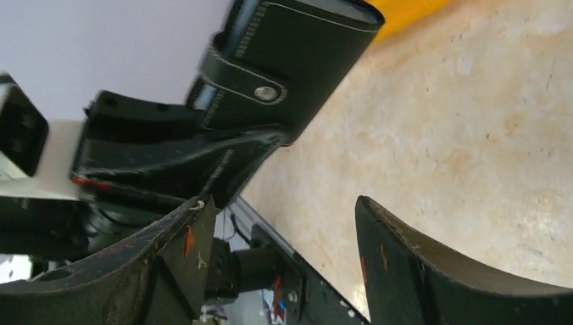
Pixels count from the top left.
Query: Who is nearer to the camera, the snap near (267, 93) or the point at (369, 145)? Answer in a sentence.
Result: Weighing the snap near (267, 93) against the point at (369, 145) for camera distance, the nearer is the snap near (267, 93).
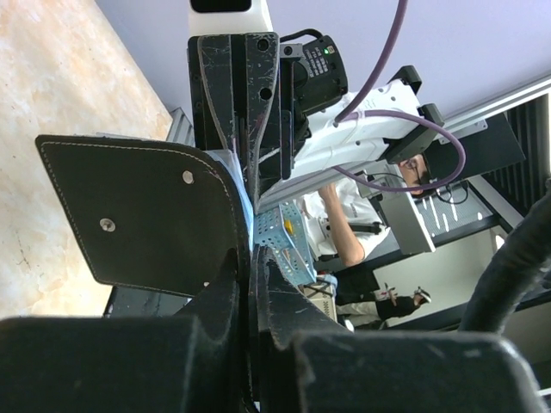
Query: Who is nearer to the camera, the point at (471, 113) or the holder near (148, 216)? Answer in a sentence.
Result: Weighing the point at (471, 113) against the holder near (148, 216) for camera distance, the nearer is the holder near (148, 216).
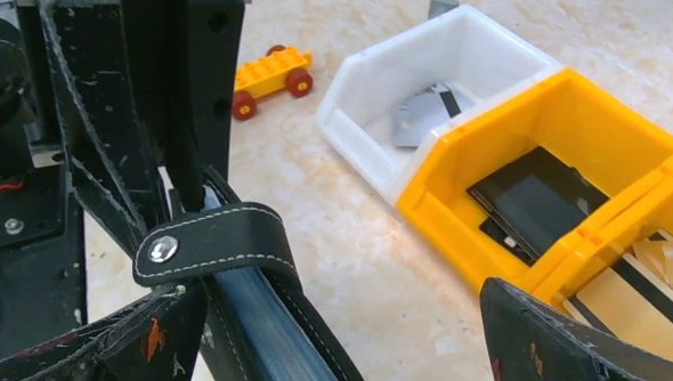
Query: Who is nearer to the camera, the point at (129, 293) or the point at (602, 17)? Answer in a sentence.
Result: Weighing the point at (129, 293) against the point at (602, 17) for camera distance, the nearer is the point at (129, 293).
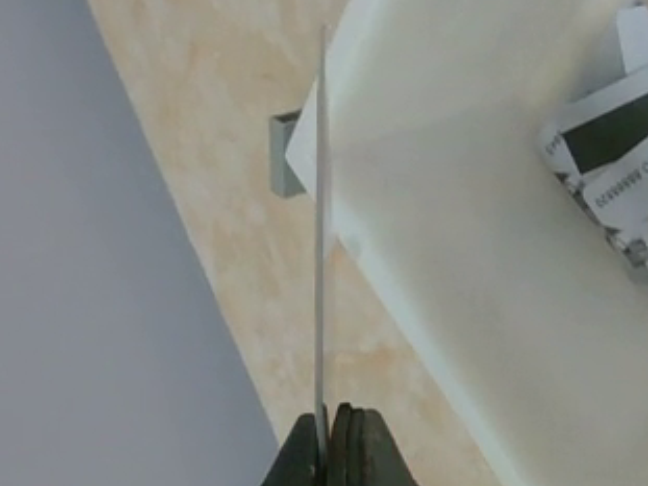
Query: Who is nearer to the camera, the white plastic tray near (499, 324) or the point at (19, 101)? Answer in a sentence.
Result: Weighing the white plastic tray near (499, 324) against the point at (19, 101) for camera distance, the nearer is the white plastic tray near (499, 324).
